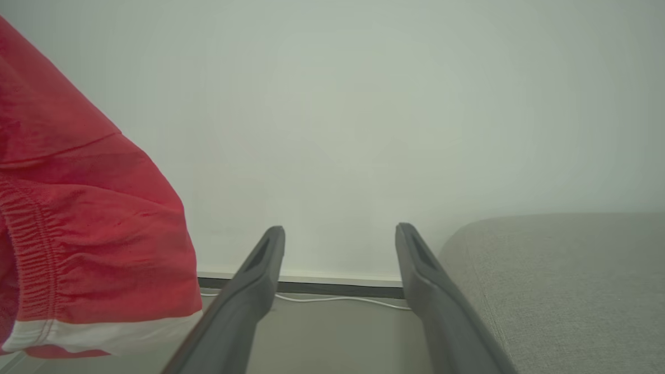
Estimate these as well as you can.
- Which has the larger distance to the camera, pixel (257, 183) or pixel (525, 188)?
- Pixel (257, 183)
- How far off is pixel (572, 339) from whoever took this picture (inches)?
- 9.0 in
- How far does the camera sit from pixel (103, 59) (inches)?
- 24.1 in
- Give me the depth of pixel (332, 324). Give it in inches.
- 27.7 in
